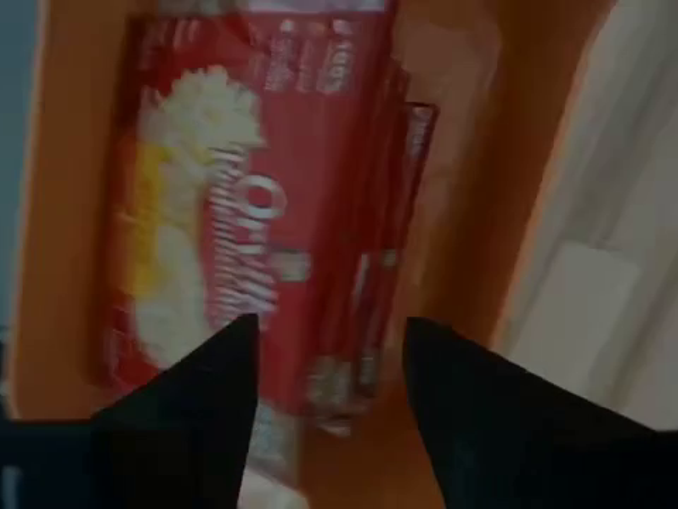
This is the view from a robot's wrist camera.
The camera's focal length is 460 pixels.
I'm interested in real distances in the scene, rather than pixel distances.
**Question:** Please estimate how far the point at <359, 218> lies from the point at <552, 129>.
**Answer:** around 7.9 cm

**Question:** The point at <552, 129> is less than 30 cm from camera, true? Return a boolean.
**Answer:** true

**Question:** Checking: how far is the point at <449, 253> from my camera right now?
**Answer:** around 25.4 cm

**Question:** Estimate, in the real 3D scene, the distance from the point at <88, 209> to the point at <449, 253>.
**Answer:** around 17.9 cm

